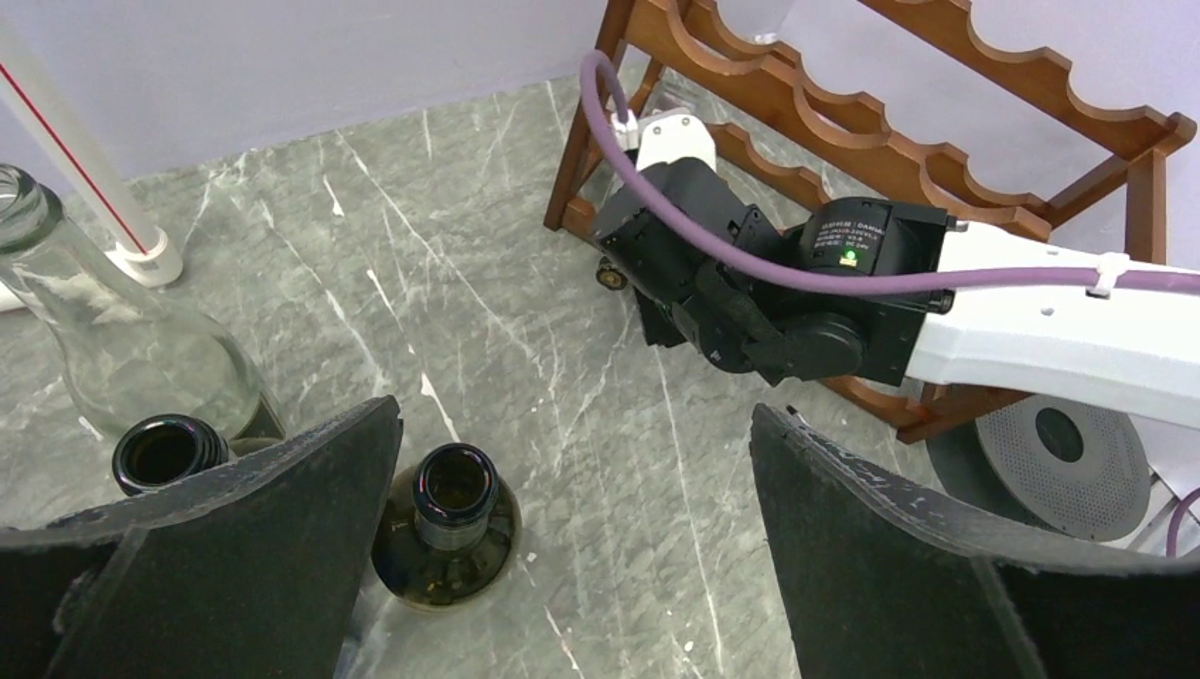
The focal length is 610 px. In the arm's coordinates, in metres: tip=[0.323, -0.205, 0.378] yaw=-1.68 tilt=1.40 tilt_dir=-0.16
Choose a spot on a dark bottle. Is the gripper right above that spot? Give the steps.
Dark bottle: pixel (450, 518)
Going straight down, the gripper lands at: (496, 542)
Gap right in the image ≈ -0.024 m
Gap up in the image ≈ -0.010 m (measured in the arm's xy plane; from this camera angle, the point appears above the landing spot)
Image right, in the arm's axes = (cos(yaw), sin(yaw)) = (cos(-1.68), sin(-1.68)) = (-0.109, -0.994)
Image up, in the arm's axes = (-sin(yaw), cos(yaw)) = (0.994, -0.109)
Move = gap right * image right + gap up * image up = -0.024 * (-0.109, -0.994) + (-0.010) * (0.994, -0.109) = (-0.007, 0.025) m
New position = tip + move = (0.323, -0.205) + (-0.007, 0.025) = (0.316, -0.180) m
Distance to move = sqrt((-0.007)^2 + 0.025^2) = 0.026 m
Lined up (within 0.02 m)? 0.026 >= 0.02, so no
